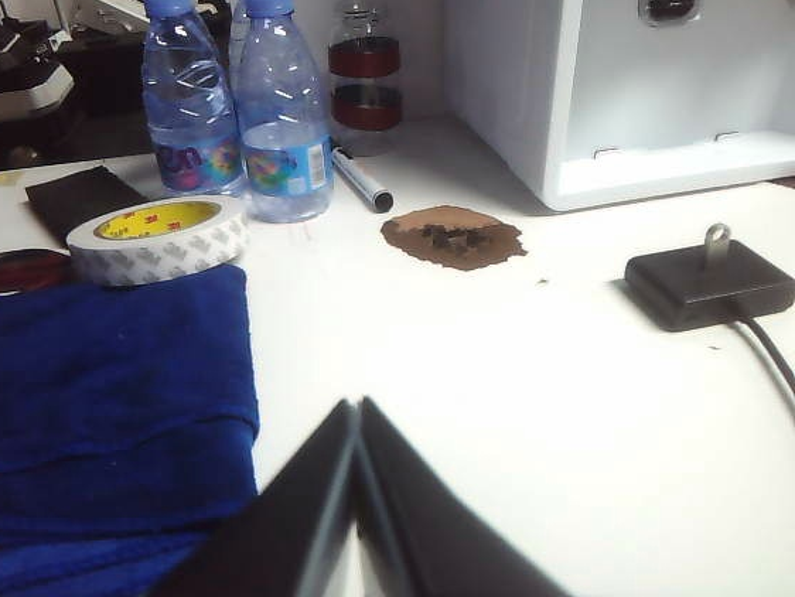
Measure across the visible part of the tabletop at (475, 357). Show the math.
Real span ≈ 27.1 cm
Opposite edges: (255, 357), (766, 357)
Span in pixels = 766 - 255 = 511 px
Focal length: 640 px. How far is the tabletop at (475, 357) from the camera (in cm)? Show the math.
Depth = focal length × real span / span in pixels = 640 × 27.1 / 511 = 33.9 cm
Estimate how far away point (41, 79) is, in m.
2.42
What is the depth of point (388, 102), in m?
0.58
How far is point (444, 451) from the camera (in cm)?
30.0
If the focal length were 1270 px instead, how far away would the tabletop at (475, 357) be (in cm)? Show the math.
Depth = focal length × real span / span in pixels = 1270 × 27.1 / 511 = 67.4 cm
